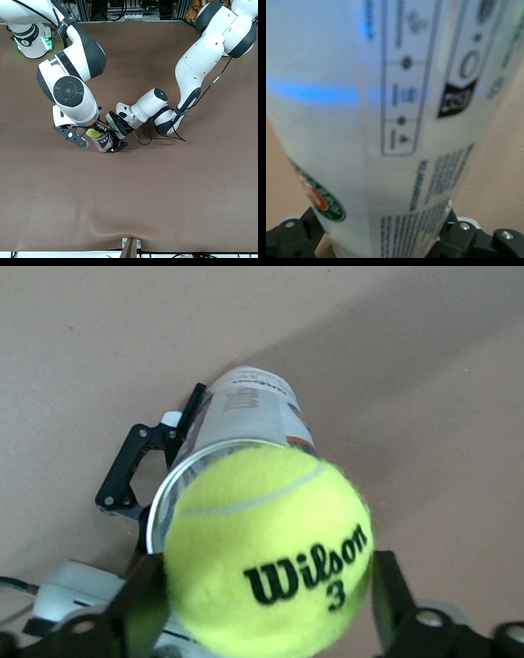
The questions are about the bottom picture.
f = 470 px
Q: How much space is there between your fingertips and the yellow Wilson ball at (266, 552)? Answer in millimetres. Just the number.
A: 43
